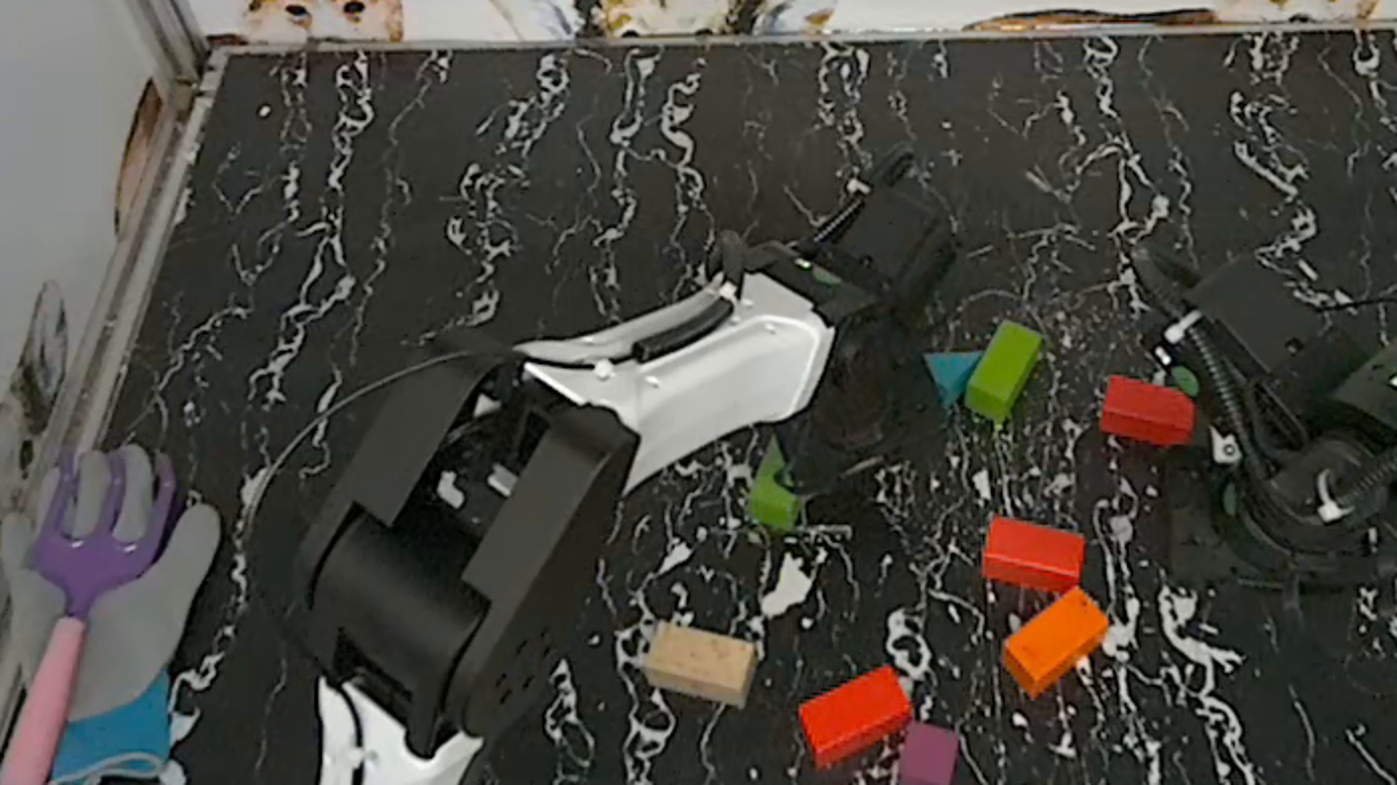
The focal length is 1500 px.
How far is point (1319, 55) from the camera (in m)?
1.23
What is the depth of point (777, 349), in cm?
67.9
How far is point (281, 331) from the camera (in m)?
1.07
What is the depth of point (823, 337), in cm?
70.5
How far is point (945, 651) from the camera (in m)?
0.91
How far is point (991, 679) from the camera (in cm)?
89.9
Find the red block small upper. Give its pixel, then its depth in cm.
(1143, 413), 99.3 cm
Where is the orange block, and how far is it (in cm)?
(1059, 641), 88.8 cm
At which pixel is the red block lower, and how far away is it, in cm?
(845, 721), 85.6 cm
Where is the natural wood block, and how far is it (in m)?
(709, 665), 0.877 m
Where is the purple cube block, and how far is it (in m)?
(933, 753), 0.862 m
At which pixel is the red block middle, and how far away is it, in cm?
(1021, 555), 92.3 cm
